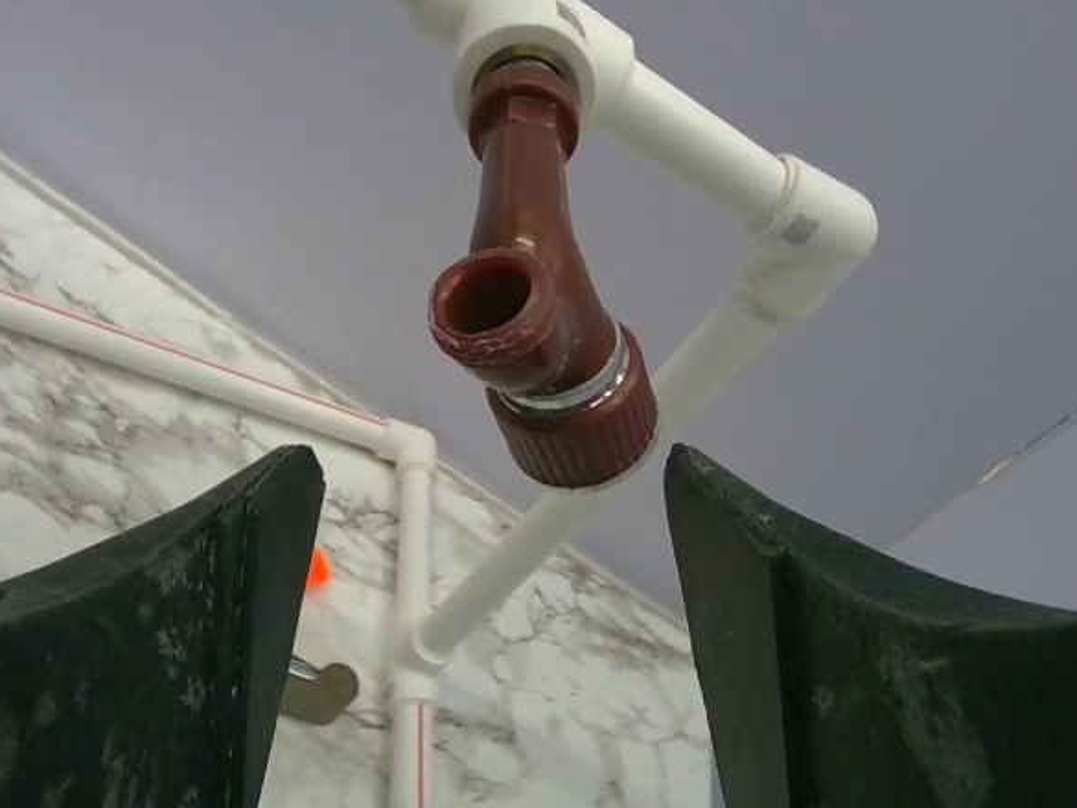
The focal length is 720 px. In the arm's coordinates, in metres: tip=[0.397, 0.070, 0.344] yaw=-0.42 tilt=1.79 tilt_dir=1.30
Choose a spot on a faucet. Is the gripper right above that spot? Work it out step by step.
Faucet: at (540, 321)
Spot straight below the gripper: (489, 466)
Offset right in the picture ~ -0.018 m (measured parallel to the ground, though from here the point appears right of the landing spot)
Offset up in the picture ~ -0.021 m (measured parallel to the ground, though from here the point appears above the landing spot)
Picture right, in the arm's axes = (cos(yaw), sin(yaw)) = (cos(-0.42), sin(-0.42)) = (0.913, -0.408)
Picture up, in the arm's axes = (-sin(yaw), cos(yaw)) = (0.408, 0.913)
Move = offset right * picture right + offset up * picture up = -0.018 * (0.913, -0.408) + (-0.021) * (0.408, 0.913) = (-0.025, -0.012) m
New position = tip + move = (0.397, 0.070) + (-0.025, -0.012) = (0.372, 0.058) m
Distance to move = sqrt((-0.025)**2 + (-0.012)**2) = 0.028 m
Lined up (within 0.02 m)? 0.028 >= 0.02, so no
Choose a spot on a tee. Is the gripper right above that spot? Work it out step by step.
Tee: at (531, 35)
Spot straight below the gripper: (489, 466)
Offset right in the picture ~ -0.030 m (measured parallel to the ground, though from here the point appears right of the landing spot)
Offset up in the picture ~ 0.077 m
Picture right, in the arm's axes = (cos(yaw), sin(yaw)) = (cos(-0.42), sin(-0.42)) = (0.913, -0.408)
Picture up, in the arm's axes = (-sin(yaw), cos(yaw)) = (0.408, 0.913)
Move = offset right * picture right + offset up * picture up = -0.030 * (0.913, -0.408) + 0.077 * (0.408, 0.913) = (0.004, 0.083) m
New position = tip + move = (0.397, 0.070) + (0.004, 0.083) = (0.401, 0.153) m
Distance to move = sqrt(0.004**2 + 0.083**2) = 0.083 m
Lined up (within 0.02 m)? 0.083 >= 0.02, so no
